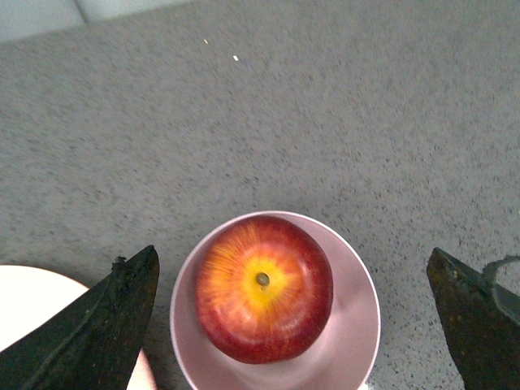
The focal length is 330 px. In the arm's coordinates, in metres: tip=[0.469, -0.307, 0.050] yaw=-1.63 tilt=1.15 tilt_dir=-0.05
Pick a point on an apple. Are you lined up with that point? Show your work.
Apple: pixel (265, 288)
Spot straight below the gripper: (279, 319)
Error right in the image: about -0.007 m
Error up in the image: about 0.015 m
Image right, in the arm's axes = (cos(yaw), sin(yaw)) = (cos(-1.63), sin(-1.63)) = (-0.059, -0.998)
Image up, in the arm's axes = (-sin(yaw), cos(yaw)) = (0.998, -0.059)
Move = error right * image right + error up * image up = -0.007 * (-0.059, -0.998) + 0.015 * (0.998, -0.059) = (0.015, 0.006) m
Target = tip + move = (0.469, -0.307) + (0.015, 0.006) = (0.484, -0.301) m
Length of the move = sqrt(0.015^2 + 0.006^2) = 0.016 m
Lined up (within 0.02 m)? 0.016 < 0.02, so yes
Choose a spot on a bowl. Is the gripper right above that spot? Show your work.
Bowl: pixel (357, 322)
Spot straight below the gripper: (279, 319)
Error right in the image: about 0.049 m
Error up in the image: about 0.010 m
Image right, in the arm's axes = (cos(yaw), sin(yaw)) = (cos(-1.63), sin(-1.63)) = (-0.059, -0.998)
Image up, in the arm's axes = (-sin(yaw), cos(yaw)) = (0.998, -0.059)
Move = error right * image right + error up * image up = 0.049 * (-0.059, -0.998) + 0.010 * (0.998, -0.059) = (0.007, -0.049) m
Target = tip + move = (0.469, -0.307) + (0.007, -0.049) = (0.476, -0.356) m
Length of the move = sqrt(0.007^2 + (-0.049)^2) = 0.049 m
Lined up (within 0.02 m)? 0.049 >= 0.02, so no
